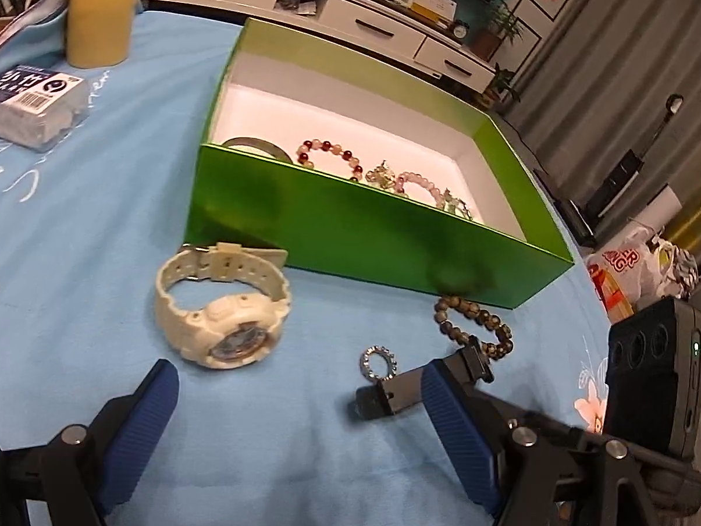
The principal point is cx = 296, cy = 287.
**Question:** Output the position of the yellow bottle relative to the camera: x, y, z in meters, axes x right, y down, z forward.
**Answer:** (-0.176, -0.239, 0.219)

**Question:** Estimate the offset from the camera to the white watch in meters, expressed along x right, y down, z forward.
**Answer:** (-0.025, 0.025, 0.141)

